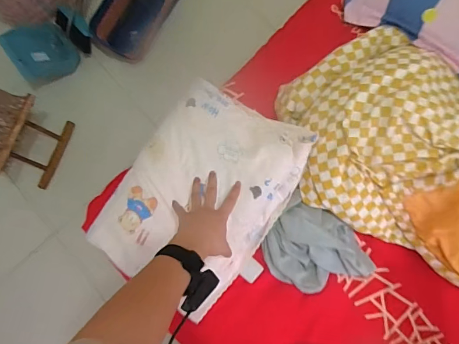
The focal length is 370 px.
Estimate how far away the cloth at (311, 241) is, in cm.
86.7
